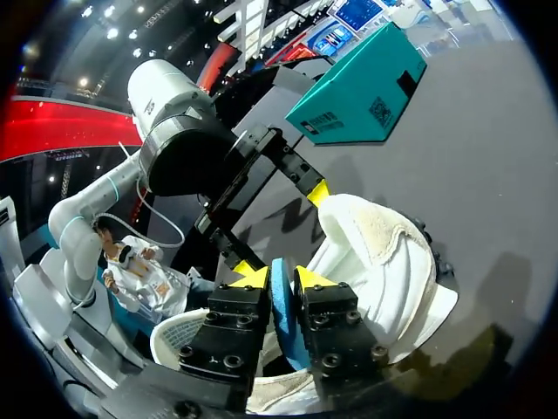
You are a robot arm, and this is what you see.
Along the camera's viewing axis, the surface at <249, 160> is 0.164 m out.
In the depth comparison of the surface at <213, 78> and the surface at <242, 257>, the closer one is the surface at <242, 257>.
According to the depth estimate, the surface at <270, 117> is 2.365 m from the camera.
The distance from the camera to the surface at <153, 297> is 0.915 m.
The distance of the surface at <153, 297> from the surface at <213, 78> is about 6.549 m.
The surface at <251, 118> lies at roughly 2.327 m from the camera.
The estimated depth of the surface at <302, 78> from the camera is 0.614 m.
